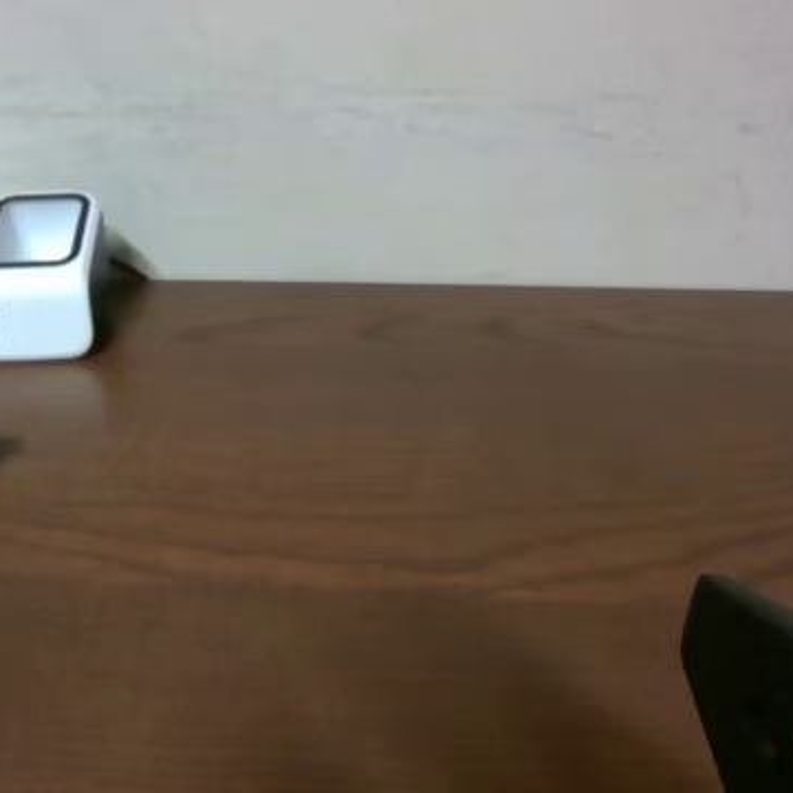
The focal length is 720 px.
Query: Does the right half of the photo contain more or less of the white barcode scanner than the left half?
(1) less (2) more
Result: (1) less
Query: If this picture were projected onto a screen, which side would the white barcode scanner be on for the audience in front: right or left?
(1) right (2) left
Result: (2) left
